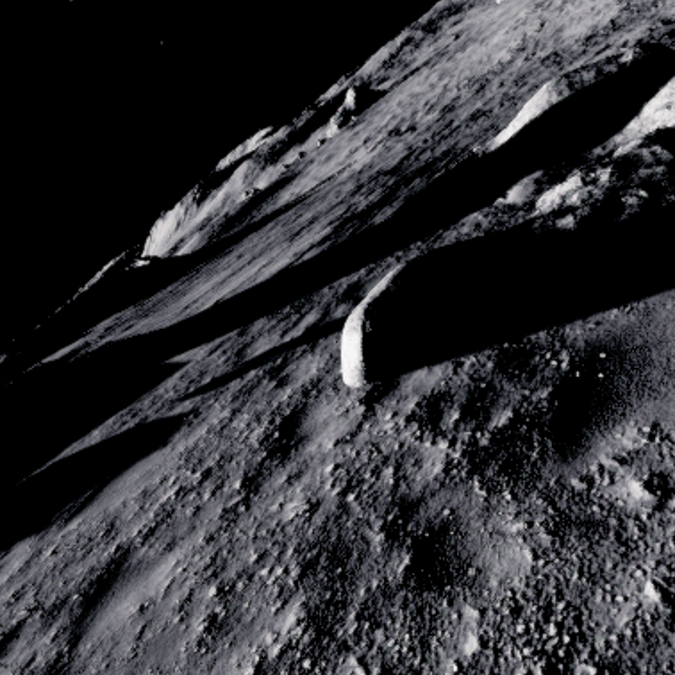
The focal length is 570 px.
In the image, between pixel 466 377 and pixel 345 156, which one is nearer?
pixel 466 377

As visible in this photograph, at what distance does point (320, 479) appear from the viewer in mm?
4437

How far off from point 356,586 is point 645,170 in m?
4.78

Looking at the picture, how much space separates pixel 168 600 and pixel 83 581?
1.55 meters

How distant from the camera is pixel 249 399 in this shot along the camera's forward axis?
7.10 m

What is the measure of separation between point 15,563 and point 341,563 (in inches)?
194

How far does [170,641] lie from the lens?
3598 millimetres

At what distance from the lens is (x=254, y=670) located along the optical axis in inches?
119

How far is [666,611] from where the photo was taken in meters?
2.29

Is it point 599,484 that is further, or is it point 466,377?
point 466,377

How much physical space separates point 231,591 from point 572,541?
213 centimetres

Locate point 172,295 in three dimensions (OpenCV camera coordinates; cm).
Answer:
(-882, -225, 2923)

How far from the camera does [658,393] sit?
11.1ft

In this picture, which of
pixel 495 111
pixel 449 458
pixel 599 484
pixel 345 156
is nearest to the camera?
pixel 599 484

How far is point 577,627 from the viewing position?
2.40 m

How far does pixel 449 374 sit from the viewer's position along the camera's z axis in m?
4.90

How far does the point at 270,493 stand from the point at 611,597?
108 inches

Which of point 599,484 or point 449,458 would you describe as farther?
point 449,458

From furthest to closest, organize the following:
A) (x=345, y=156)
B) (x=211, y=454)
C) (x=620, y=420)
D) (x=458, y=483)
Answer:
(x=345, y=156), (x=211, y=454), (x=458, y=483), (x=620, y=420)

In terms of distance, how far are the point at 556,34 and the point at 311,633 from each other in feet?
124

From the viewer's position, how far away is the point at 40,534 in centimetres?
676

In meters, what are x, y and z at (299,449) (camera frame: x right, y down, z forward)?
(-0.37, 0.98, 5.10)

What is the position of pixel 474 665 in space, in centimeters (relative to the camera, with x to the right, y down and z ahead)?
(54, 134, 247)
